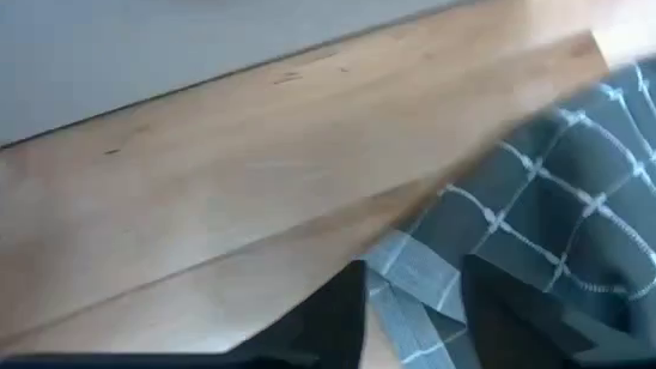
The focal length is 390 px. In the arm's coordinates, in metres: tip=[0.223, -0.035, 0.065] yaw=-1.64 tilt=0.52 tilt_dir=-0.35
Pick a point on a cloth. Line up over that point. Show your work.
Cloth: pixel (607, 205)
Where the gripper would land: (380, 269)
Error right in the picture: about 0.108 m
Error up in the picture: about 0.030 m
Picture right, in the arm's axes = (cos(yaw), sin(yaw)) = (cos(-1.64), sin(-1.64)) = (-0.069, -0.998)
Picture up, in the arm's axes = (-sin(yaw), cos(yaw)) = (0.998, -0.069)
Move = error right * picture right + error up * picture up = 0.108 * (-0.069, -0.998) + 0.030 * (0.998, -0.069) = (0.022, -0.110) m
New position = tip + move = (0.223, -0.035) + (0.022, -0.110) = (0.245, -0.145) m
Length of the move = sqrt(0.022^2 + (-0.110)^2) = 0.112 m
Lined up to begin with (within 0.02 m)? 0.112 >= 0.02, so no
